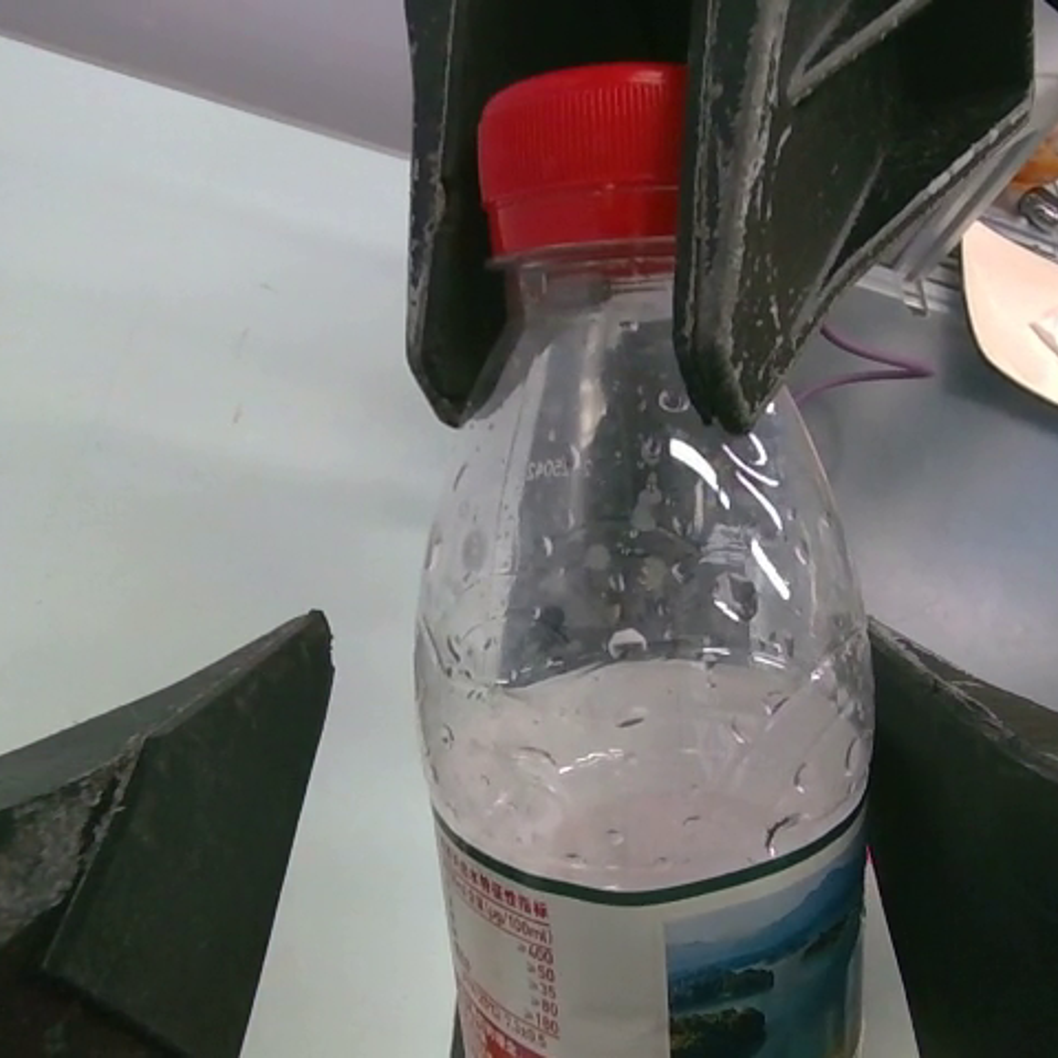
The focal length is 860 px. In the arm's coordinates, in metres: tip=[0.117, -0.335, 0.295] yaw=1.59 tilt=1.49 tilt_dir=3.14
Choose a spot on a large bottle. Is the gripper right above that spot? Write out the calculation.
Large bottle: at (646, 688)
Going straight down, the gripper lands at: (576, 637)
Offset right in the picture ≈ -0.005 m (measured parallel to the ground, though from here the point appears right of the landing spot)
Offset up in the picture ≈ -0.030 m
Picture right, in the arm's axes = (cos(yaw), sin(yaw)) = (cos(1.59), sin(1.59)) = (-0.019, 1.000)
Picture up, in the arm's axes = (-sin(yaw), cos(yaw)) = (-1.000, -0.019)
Move = offset right · picture right + offset up · picture up = -0.005 · (-0.019, 1.000) + (-0.030) · (-1.000, -0.019) = (0.030, -0.004) m
Goal = tip + move = (0.117, -0.335) + (0.030, -0.004) = (0.147, -0.339) m
Distance to move = √(0.030² + (-0.004)²) = 0.030 m
Lined up (within 0.02 m)? 0.030 ≥ 0.02, so no
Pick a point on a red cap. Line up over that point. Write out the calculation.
Red cap: at (576, 144)
Going straight down, the gripper lands at: (576, 637)
Offset right in the picture ≈ -0.023 m
Offset up in the picture ≈ 0.018 m
Picture right, in the arm's axes = (cos(yaw), sin(yaw)) = (cos(1.59), sin(1.59)) = (-0.019, 1.000)
Picture up, in the arm's axes = (-sin(yaw), cos(yaw)) = (-1.000, -0.019)
Move = offset right · picture right + offset up · picture up = -0.023 · (-0.019, 1.000) + 0.018 · (-1.000, -0.019) = (-0.018, -0.023) m
Goal = tip + move = (0.117, -0.335) + (-0.018, -0.023) = (0.099, -0.358) m
Distance to move = √((-0.018)² + (-0.023)²) = 0.029 m
Already lined up (within 0.02 m)? 0.029 ≥ 0.02, so no
